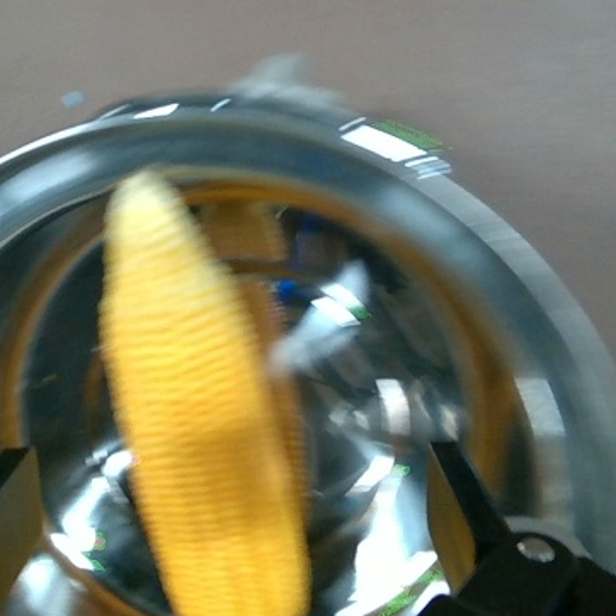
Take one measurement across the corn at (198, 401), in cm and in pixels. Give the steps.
Actual span: about 4.5 cm
Opposite edges: (119, 424), (268, 382)
Span in the image = sqrt((268 - 119)^2 + (424 - 382)^2) = 155 px
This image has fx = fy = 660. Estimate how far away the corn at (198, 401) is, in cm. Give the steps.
Distance = focal length * actual span / span in the image = 660 * 4.5 / 155 = 19.2 cm
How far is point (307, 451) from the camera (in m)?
0.238
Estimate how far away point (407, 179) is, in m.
0.192
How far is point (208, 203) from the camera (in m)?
0.209
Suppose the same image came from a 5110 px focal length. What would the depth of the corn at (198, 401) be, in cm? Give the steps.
Distance = focal length * actual span / span in the image = 5110 * 4.5 / 155 = 148.4 cm
